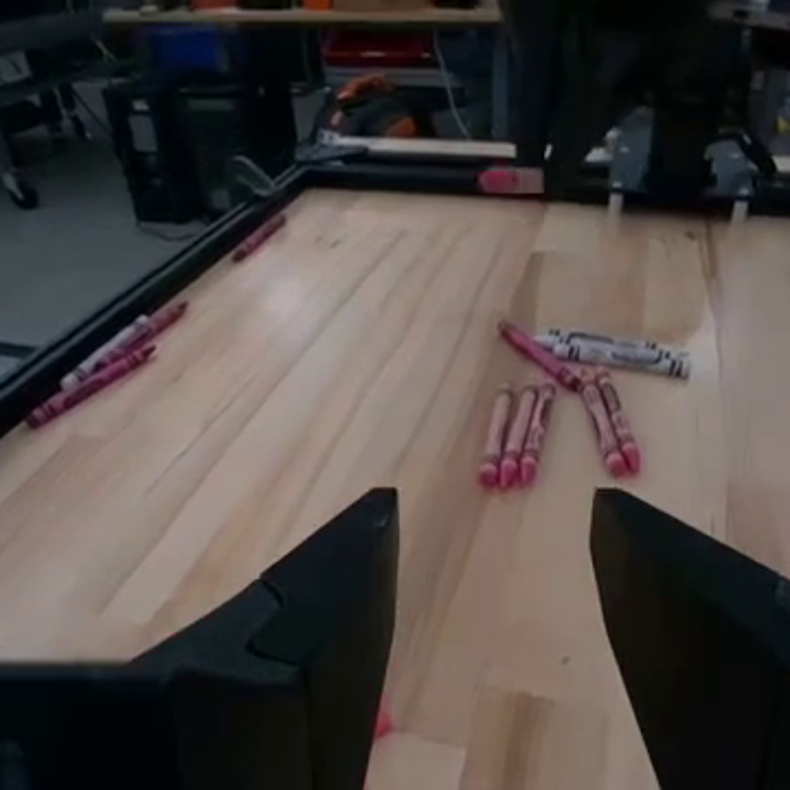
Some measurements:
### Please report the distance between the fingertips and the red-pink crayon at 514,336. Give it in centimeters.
Approximately 35.5cm.

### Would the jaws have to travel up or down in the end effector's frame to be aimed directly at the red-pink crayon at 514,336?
Down.

